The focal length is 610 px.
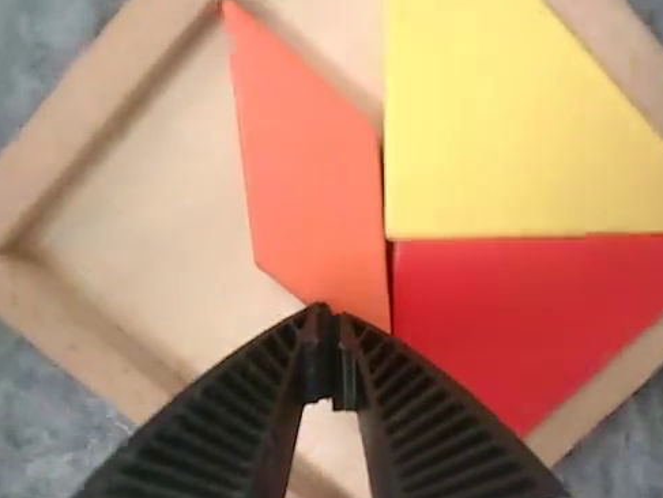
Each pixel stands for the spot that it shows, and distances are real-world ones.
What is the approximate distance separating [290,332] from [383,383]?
0.81 inches

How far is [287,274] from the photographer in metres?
0.119

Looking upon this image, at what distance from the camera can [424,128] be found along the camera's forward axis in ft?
0.358

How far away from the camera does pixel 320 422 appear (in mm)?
131

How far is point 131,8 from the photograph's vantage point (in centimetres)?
10.4

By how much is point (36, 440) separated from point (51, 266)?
3.9 centimetres

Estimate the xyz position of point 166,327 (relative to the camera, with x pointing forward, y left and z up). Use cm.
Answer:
(12.6, 3.3, -1.6)

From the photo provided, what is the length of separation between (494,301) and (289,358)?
0.040 m

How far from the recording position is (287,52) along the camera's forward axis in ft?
0.354

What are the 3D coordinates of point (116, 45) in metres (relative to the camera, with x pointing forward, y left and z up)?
(0.106, 0.036, 0.034)

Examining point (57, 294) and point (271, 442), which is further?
point (57, 294)

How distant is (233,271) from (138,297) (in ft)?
0.064

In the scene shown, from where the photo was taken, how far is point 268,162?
0.373 ft

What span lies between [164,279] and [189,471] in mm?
47

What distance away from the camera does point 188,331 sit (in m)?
0.127

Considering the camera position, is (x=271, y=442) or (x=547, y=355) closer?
(x=271, y=442)

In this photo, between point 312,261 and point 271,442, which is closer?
point 271,442

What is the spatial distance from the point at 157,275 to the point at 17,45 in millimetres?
48

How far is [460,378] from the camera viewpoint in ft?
0.396

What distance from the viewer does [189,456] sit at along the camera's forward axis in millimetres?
87

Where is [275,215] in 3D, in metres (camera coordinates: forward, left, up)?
(0.116, 0.010, 0.006)
